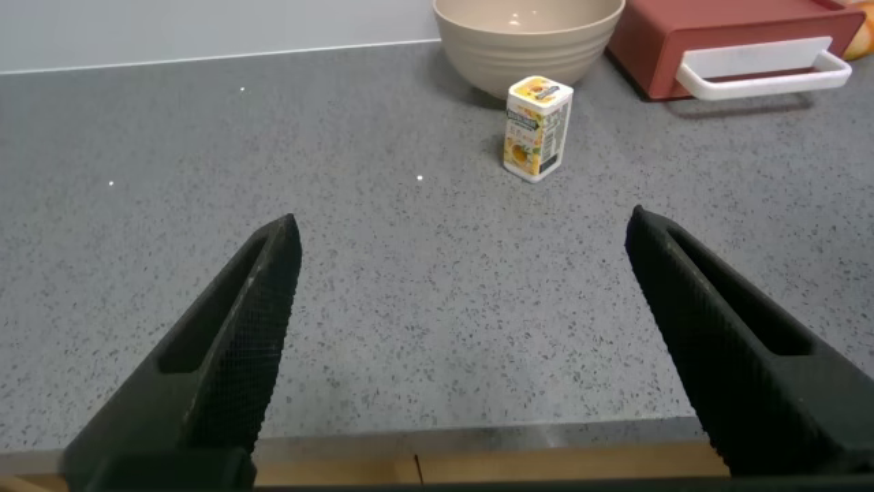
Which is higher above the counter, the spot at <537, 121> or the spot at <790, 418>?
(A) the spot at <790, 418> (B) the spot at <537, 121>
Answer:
A
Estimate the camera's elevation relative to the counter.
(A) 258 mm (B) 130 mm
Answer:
A
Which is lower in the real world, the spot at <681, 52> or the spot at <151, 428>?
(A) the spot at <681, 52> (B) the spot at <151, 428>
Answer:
A
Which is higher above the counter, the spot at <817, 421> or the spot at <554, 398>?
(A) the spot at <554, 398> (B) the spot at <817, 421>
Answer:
B
